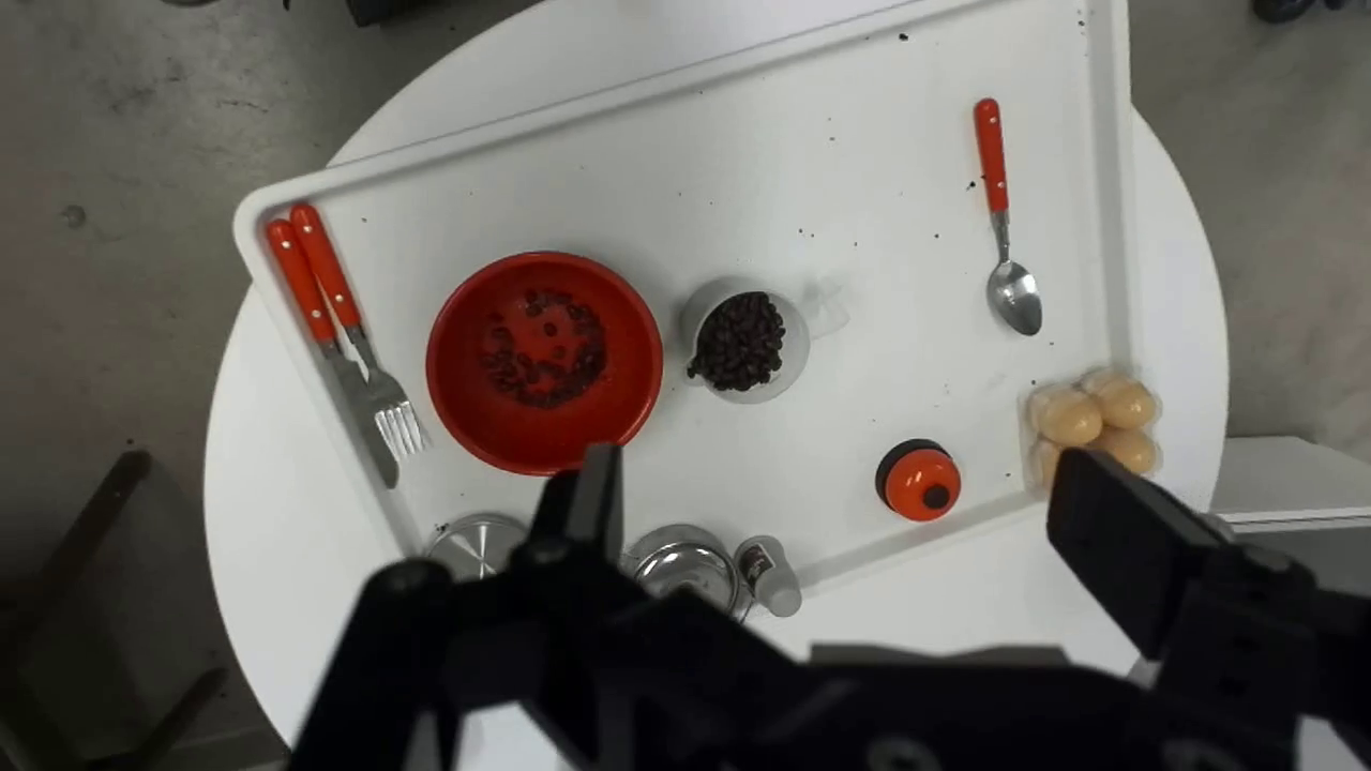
Starting at the middle of the photo, does the path to the orange timer head towards or away from the left border? Away from.
The orange timer sits toward which compass direction, east or west, if this photo was taken with the camera level and looking north? East.
